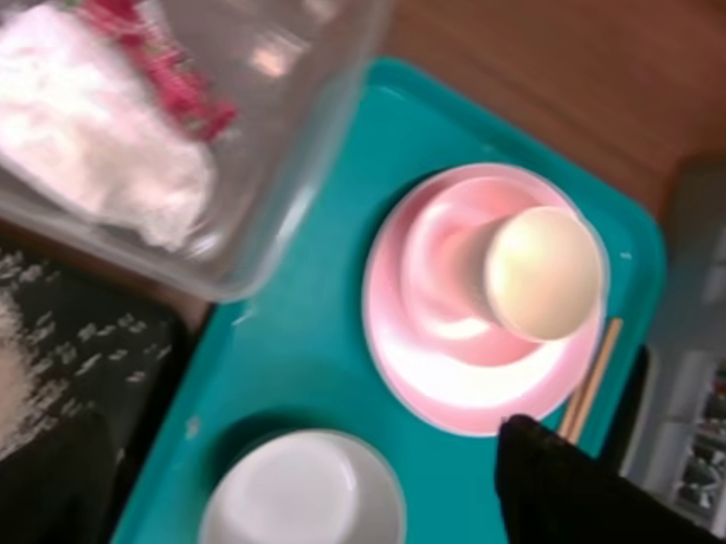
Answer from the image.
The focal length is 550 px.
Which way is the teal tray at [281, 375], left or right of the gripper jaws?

left

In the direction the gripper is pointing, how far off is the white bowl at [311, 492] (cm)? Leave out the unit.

17.6

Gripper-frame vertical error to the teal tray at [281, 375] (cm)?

down: 16.2

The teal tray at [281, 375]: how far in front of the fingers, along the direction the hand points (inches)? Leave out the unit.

8.3

